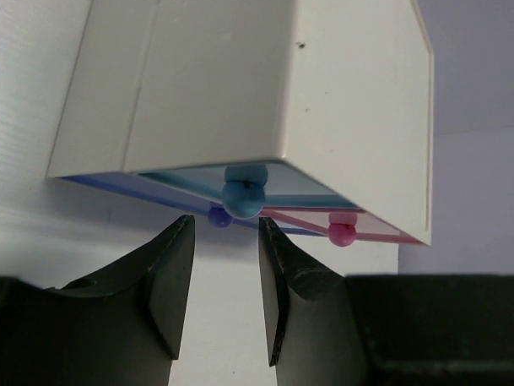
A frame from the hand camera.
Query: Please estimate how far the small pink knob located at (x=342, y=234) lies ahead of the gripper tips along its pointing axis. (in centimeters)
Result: ~3.6 centimeters
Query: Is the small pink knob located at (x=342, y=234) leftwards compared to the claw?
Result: nope
